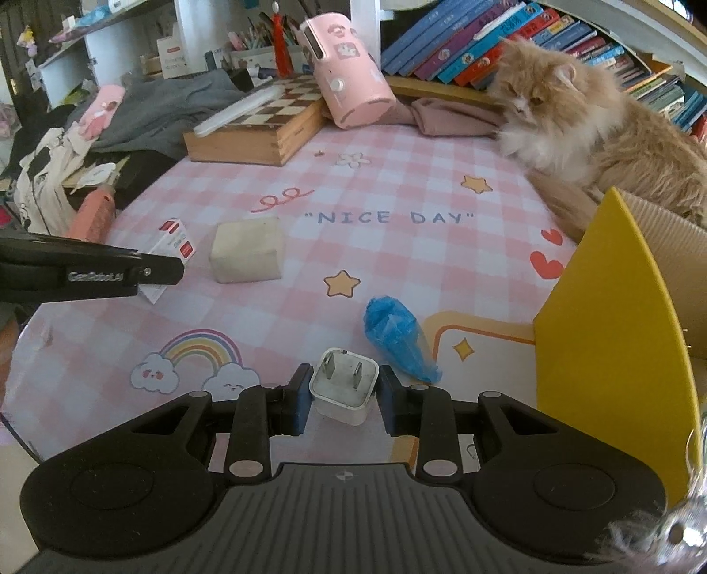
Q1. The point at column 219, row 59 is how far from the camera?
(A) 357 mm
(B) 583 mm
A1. B

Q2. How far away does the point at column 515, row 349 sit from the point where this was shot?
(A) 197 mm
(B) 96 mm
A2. A

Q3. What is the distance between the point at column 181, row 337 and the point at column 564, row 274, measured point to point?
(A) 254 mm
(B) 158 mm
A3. A

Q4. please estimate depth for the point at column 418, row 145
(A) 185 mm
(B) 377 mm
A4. B

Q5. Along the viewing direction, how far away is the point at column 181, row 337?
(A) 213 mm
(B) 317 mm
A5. A

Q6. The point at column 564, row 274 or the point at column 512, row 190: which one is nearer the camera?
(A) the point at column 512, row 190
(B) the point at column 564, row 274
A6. B

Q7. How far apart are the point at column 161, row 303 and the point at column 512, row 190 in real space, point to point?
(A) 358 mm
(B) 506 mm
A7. A

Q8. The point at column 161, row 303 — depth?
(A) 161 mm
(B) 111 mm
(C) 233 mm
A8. C

